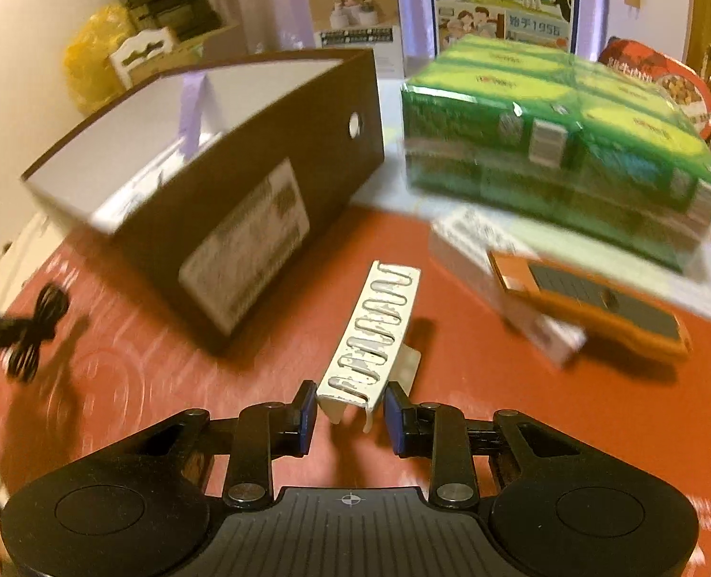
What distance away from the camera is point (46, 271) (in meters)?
0.32

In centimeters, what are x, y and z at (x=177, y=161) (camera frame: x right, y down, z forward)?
(-23.7, -17.4, 41.5)

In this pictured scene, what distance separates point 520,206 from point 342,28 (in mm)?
396

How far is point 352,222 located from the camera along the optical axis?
0.951 feet

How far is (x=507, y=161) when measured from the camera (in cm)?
23.3

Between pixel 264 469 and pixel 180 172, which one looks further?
pixel 180 172

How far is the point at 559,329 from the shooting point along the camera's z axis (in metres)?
0.17

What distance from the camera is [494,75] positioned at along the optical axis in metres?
0.24

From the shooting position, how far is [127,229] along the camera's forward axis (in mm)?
135

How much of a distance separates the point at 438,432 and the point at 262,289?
0.18 metres

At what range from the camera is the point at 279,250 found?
9.55 inches

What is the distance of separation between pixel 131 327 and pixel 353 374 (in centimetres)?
21.5

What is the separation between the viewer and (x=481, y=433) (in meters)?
0.09

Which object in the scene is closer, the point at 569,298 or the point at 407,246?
the point at 569,298

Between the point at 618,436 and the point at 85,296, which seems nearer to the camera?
the point at 618,436

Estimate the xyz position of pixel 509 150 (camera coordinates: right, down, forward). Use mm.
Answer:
(111, -100, 225)

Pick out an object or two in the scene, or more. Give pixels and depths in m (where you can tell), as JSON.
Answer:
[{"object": "green tissue pack", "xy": [565, 138], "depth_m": 0.195}, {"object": "small white box", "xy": [490, 283]}, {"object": "brown box", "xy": [256, 204], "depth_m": 0.205}, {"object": "orange utility knife", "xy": [594, 299], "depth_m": 0.164}]

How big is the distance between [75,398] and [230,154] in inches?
8.90
